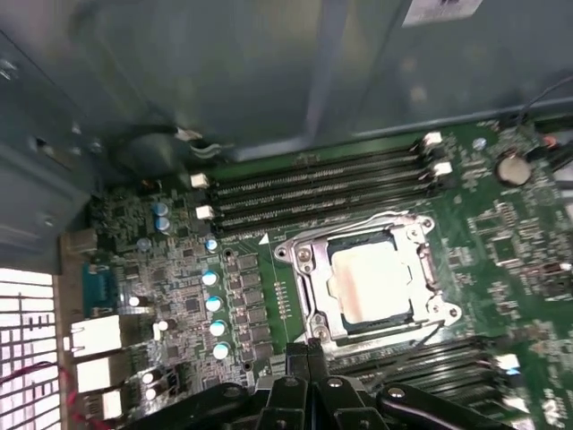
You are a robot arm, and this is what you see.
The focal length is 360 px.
Work out how far point <382, 289> is from point <535, 93>.
a. 16 cm
b. 54 cm
c. 29 cm
=> a
The silver cpu cover located at <421, 268> — depth?
a. 13 cm
b. 60 cm
c. 36 cm
d. 21 cm
=> d
Depth of point <22, 46> from the viewer?
a. 12 cm
b. 5 cm
c. 25 cm
d. 2 cm
=> a
How far is the silver cpu cover located at <421, 268> located from point <194, 211>?
a. 14 cm
b. 27 cm
=> a
how far is point <22, 46> from point <540, 326> in real life
a. 14 cm
b. 29 cm
c. 60 cm
=> b
Is point <194, 211> less than 50 cm from the camera?
a. Yes
b. No
=> a
Please compare point <540, 326> and point <373, 34> and say which is nearer to the camera.
a. point <540, 326>
b. point <373, 34>
=> b
